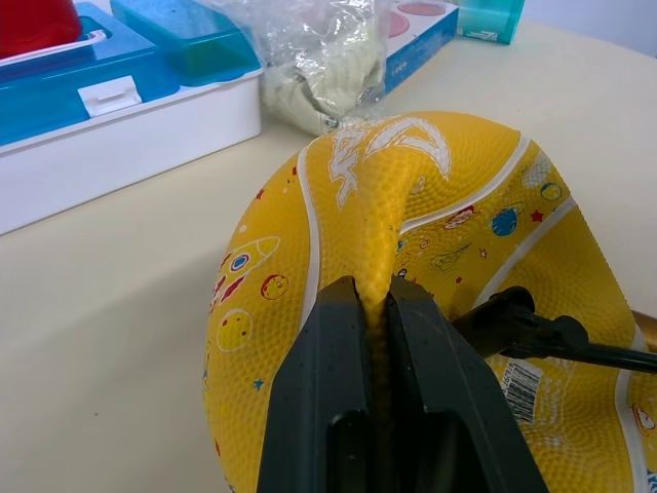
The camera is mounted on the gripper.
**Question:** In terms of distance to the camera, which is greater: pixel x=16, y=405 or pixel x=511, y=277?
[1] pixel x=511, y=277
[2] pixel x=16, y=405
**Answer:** 2

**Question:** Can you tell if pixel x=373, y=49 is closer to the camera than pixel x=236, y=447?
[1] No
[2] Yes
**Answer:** 1

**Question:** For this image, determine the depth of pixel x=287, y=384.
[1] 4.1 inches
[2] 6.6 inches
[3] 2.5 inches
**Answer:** 3

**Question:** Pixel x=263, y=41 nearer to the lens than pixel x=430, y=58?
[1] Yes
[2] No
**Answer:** 1

